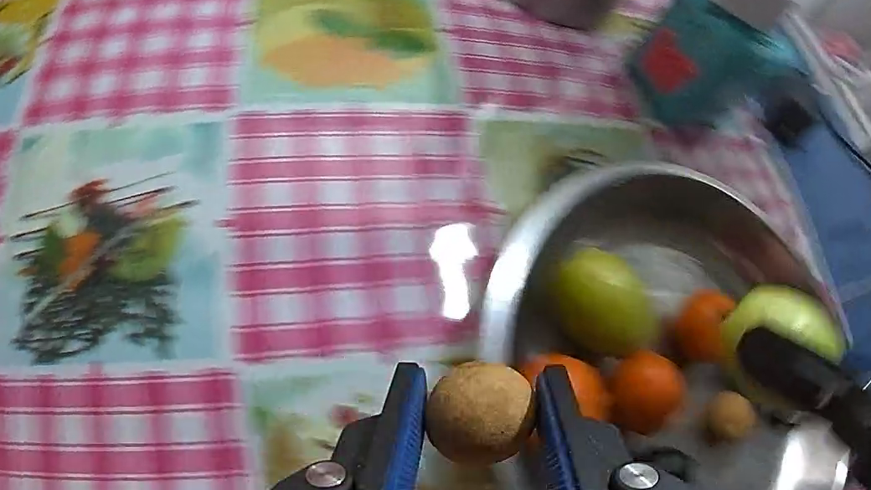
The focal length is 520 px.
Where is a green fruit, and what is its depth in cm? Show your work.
Location: (598, 296)
Endpoints: (574, 252), (626, 354)
Size in the image = √((626 - 574)² + (354 - 252)²) = 114 px
Real size ≈ 5.1 cm
Distance from the camera = focal length × real size / size in the image = 520 × 5.1 / 114 = 23.3 cm
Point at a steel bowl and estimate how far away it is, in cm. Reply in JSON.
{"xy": [682, 229], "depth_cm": 28.1}
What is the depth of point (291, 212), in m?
0.218
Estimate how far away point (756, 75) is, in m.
0.284
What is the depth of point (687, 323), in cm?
24.0
